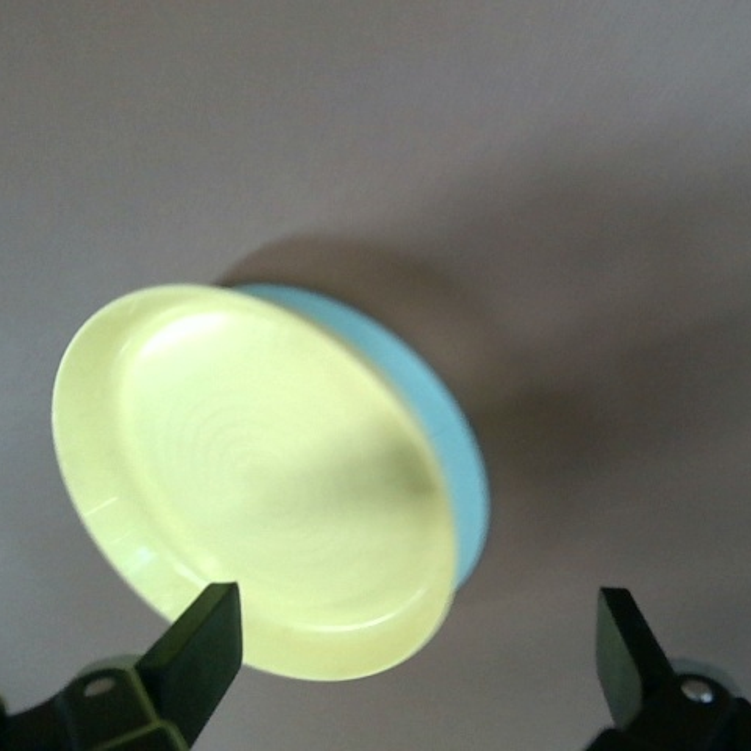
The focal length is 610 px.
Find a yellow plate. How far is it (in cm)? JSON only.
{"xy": [235, 449], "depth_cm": 24.7}
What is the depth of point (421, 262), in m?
0.228
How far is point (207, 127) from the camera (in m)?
0.231
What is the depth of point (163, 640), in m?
0.120
